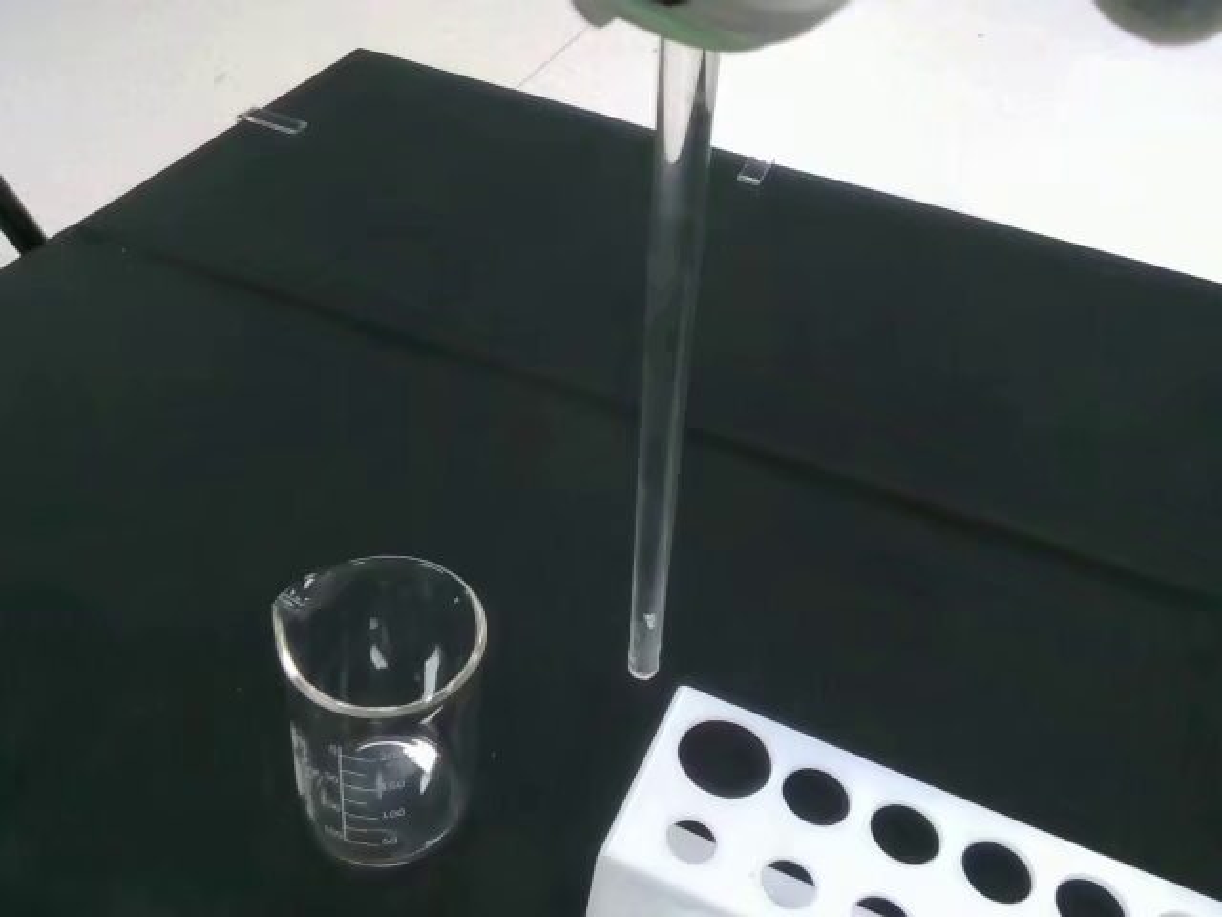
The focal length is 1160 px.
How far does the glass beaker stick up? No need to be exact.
10 cm.
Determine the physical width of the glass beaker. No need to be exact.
6 cm.
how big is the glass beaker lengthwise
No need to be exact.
11 cm.
